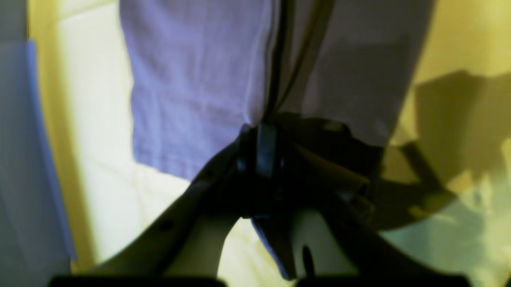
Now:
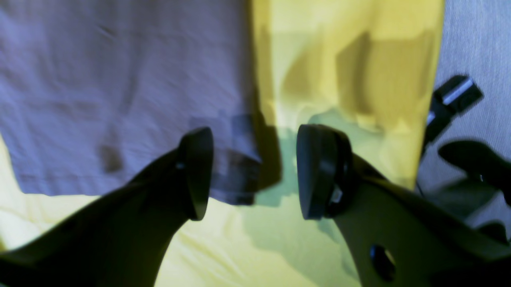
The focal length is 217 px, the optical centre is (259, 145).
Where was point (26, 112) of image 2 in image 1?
[161, 99]
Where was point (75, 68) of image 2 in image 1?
[215, 74]
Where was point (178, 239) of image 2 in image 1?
[255, 245]
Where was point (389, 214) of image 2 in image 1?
on the gripper
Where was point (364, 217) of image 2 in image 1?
on the gripper
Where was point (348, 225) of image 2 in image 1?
on the gripper
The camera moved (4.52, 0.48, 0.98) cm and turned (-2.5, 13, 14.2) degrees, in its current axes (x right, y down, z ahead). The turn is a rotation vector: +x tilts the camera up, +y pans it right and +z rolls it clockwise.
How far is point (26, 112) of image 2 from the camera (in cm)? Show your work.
Match in image 1: (161, 99)
Lens distortion: too large to triangulate
Depth by eye ≈ 19.1 cm
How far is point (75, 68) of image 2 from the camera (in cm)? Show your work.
Match in image 1: (215, 74)
Lens distortion: small
Corrected for the turn = (215, 74) rotated by (2.5, -13, -14.2) degrees = (140, 78)
Disparity in x = 140 − 75 = 65 px
Pixels from centre = 140 − 259 = -119 px
Depth = (focal length × move right − pixels from centre × move ahead) / disparity = (217 × 4.52 − (-119) × 0.98) / 65 = (980.84 − (-116.62)) / 65 = 1097.46 / 65 = 16.9 cm
